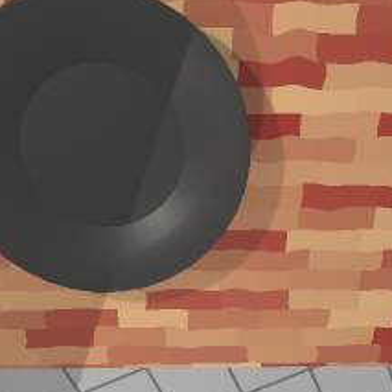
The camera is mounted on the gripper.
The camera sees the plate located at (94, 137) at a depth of 10.0in.
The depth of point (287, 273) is 11.1in.
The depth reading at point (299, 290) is 11.2in.
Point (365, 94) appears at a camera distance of 10.0in.
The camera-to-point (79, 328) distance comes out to 11.3in.
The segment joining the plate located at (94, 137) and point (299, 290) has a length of 6.3in.
